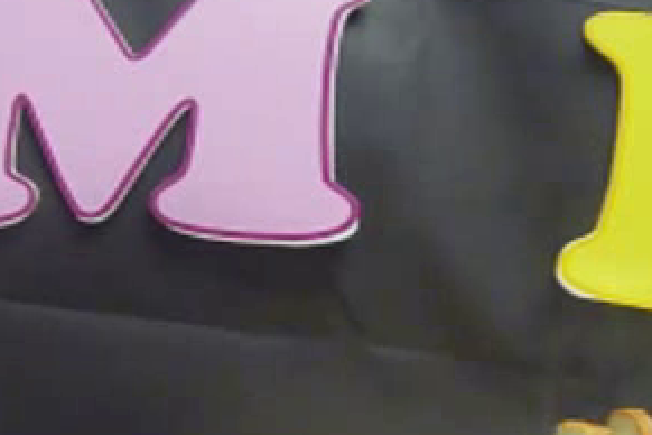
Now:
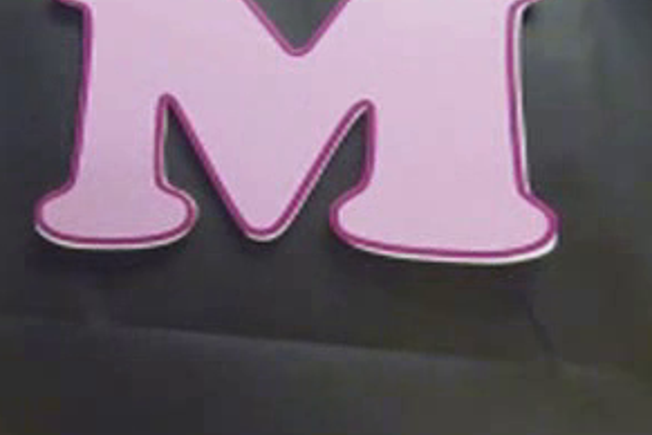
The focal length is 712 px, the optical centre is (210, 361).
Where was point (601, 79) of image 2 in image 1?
[423, 76]
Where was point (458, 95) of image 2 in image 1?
[274, 92]
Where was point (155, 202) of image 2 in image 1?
[3, 188]
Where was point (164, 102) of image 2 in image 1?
[19, 100]
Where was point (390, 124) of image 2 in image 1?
[210, 119]
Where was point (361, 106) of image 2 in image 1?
[186, 103]
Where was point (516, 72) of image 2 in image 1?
[332, 71]
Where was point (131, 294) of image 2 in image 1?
out of view
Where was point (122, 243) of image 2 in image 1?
out of view
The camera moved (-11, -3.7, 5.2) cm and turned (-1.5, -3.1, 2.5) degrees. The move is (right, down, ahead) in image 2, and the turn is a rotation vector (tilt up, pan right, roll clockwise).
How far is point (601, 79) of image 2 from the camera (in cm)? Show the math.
Match in image 1: (423, 76)
Lens distortion: too large to triangulate
Estimated depth ≈ 44.2 cm
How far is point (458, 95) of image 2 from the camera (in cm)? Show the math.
Match in image 1: (274, 92)
Lens distortion: too large to triangulate
Estimated depth ≈ 46.8 cm
